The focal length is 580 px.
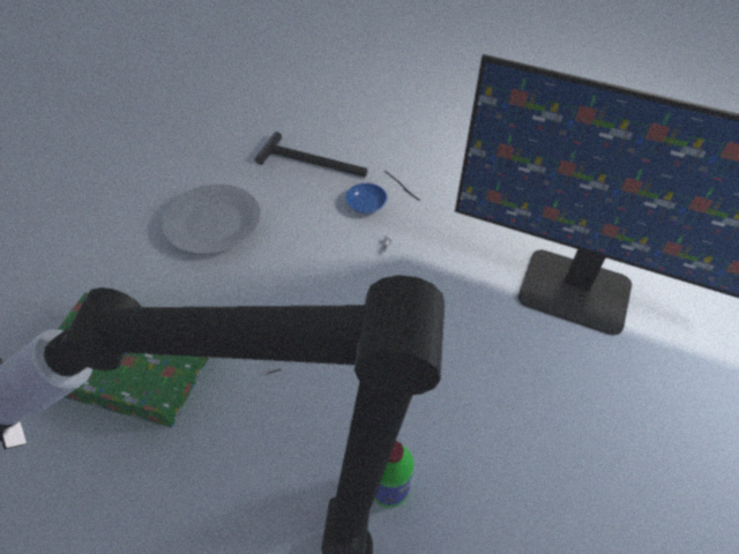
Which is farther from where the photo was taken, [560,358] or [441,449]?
[560,358]

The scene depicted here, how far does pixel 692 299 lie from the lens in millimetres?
1251

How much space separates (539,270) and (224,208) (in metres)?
0.75

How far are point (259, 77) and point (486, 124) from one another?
0.95 meters

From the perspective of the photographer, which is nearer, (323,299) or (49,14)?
(323,299)

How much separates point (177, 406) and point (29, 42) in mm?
1475

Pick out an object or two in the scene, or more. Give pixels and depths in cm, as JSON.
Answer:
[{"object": "hammer", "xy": [305, 157], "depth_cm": 149.5}, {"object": "bottle", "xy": [396, 478], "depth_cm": 88.0}, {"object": "plate", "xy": [210, 218], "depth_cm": 137.9}, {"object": "bowl", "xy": [366, 197], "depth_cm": 143.0}]

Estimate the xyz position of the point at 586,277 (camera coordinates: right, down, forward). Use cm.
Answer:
(45.4, 0.1, 122.5)

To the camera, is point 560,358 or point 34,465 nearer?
point 34,465

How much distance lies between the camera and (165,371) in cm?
106.3

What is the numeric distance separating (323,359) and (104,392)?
74.4 centimetres

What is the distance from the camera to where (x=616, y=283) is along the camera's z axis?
126.3 cm

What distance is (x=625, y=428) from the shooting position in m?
1.06

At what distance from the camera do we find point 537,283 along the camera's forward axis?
4.137ft

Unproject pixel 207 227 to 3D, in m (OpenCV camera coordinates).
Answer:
(-0.378, -0.114, 1.360)

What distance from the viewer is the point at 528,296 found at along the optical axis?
1.24 meters

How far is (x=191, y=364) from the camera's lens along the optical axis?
1.07 meters

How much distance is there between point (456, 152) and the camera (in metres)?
1.55
